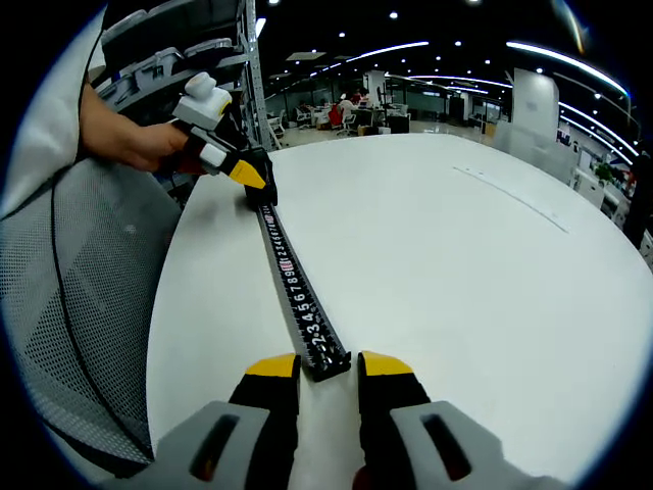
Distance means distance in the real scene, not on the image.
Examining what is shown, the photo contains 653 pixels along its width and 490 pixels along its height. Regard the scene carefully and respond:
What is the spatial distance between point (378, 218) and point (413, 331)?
0.152 meters

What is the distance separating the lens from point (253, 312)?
0.534 feet

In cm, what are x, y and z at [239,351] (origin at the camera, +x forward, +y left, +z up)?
(13.5, 6.6, -7.3)

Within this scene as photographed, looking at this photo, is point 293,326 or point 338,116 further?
point 338,116

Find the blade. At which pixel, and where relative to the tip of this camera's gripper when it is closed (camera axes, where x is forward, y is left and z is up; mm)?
[295, 286], offset (42, 32, 34)

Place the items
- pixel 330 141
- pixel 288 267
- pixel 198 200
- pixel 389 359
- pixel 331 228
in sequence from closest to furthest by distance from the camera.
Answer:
pixel 389 359 → pixel 288 267 → pixel 331 228 → pixel 198 200 → pixel 330 141

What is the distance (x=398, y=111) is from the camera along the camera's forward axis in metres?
4.245

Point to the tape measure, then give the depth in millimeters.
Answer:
[254,189], 286 millimeters

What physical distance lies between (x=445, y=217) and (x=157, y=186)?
492 millimetres

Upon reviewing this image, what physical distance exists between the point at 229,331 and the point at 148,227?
9.62 inches

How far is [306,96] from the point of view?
16.281 ft

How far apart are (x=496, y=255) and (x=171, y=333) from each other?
0.334 meters

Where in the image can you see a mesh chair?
[93, 306]

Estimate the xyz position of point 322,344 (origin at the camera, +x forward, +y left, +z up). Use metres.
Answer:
(0.124, 0.005, -0.057)

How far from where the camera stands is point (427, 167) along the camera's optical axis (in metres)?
0.407

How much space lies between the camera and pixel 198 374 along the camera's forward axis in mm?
118

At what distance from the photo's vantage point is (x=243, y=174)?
10.08 inches

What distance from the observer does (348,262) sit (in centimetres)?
20.0

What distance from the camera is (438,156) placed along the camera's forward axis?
488 millimetres

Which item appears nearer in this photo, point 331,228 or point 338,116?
point 331,228
